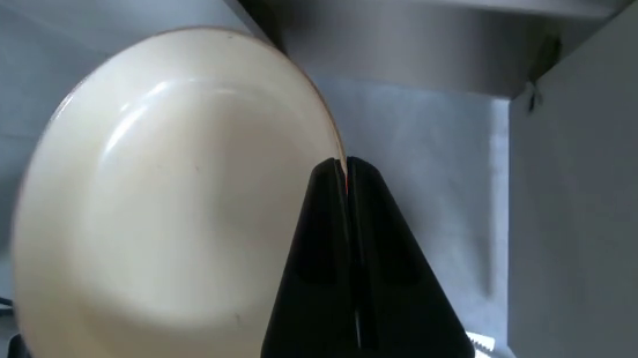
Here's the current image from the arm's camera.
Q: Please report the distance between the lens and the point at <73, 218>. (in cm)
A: 17.6
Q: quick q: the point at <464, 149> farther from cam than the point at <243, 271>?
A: Yes.
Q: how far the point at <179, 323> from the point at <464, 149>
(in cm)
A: 63.7
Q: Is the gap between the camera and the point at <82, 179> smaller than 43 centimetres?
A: Yes.
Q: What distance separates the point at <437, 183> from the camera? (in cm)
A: 71.8
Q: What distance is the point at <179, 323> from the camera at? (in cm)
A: 16.7
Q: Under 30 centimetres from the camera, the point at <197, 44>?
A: Yes.
